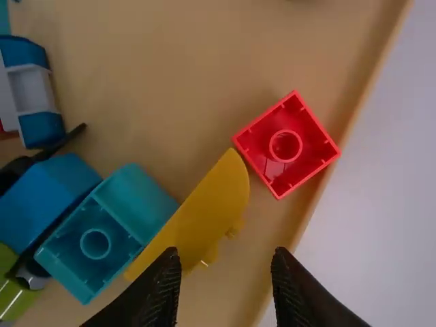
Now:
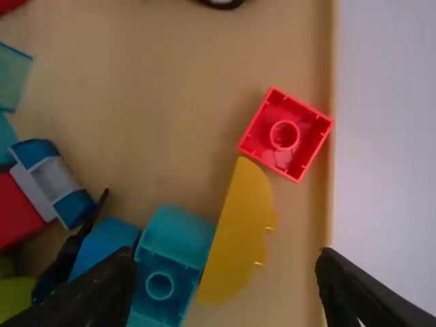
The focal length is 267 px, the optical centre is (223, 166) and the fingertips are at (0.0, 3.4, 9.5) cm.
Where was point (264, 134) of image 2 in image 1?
[265, 136]
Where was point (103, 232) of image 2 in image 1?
[59, 166]
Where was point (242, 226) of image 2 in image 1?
[201, 218]
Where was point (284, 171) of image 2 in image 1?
[269, 182]
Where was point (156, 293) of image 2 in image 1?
[88, 250]
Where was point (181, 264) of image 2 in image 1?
[126, 231]
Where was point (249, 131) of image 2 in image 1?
[252, 126]
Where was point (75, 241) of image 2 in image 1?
[25, 163]
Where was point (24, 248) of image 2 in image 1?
out of view
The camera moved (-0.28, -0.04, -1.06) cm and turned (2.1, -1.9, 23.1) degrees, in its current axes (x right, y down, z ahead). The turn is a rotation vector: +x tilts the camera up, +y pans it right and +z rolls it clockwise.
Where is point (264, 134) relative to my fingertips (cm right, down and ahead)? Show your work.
Same point in image 1: (265, 136)
Lens distortion: small
Without the rotation = (265, 136) rotated by (-2.1, 1.9, -23.1) degrees = (260, 130)
Parallax in x = 260 - 264 = -4 px, too small to triangulate
Estimated depth ≈ 12.2 cm
Right of the camera = (x - centre x) × depth / focal length = (264 - 223) × 12.2 / 267 = 1.9 cm
Down from the camera = (y - centre y) × depth / focal length = (134 - 166) × 12.2 / 267 = -1.5 cm
From the fingertips = (right, down, depth) - fingertips = (1.9, -1.5, 12.2) - (0.0, 3.4, 9.5) = (1.9, -4.9, 2.7) cm
Between the fingers? no
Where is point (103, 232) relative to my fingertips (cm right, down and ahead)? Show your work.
Same point in image 1: (59, 166)
Lens distortion: small
Without the rotation = (59, 166) rotated by (-2.1, 1.9, -23.1) degrees = (85, 237)
Parallax in x = 85 - 103 = -18 px
Pixels from centre = 85 - 223 = -138 px
Depth = (focal length × move right - pixels from centre × move ahead) / parallax = (267 × (-0.28) - (-138) × (-1.06)) / (-18) = (-74.76 - 146.28) / (-18) = -221.04 / (-18) = 12.3 cm
Right of the camera = (x - centre x) × depth / focal length = (103 - 223) × 12.3 / 267 = -5.5 cm
Down from the camera = (y - centre y) × depth / focal length = (232 - 166) × 12.3 / 267 = 3.0 cm
From the fingertips = (right, down, depth) - fingertips = (-5.5, 3.0, 12.3) - (0.0, 3.4, 9.5) = (-5.5, -0.4, 2.8) cm
Between the fingers? no
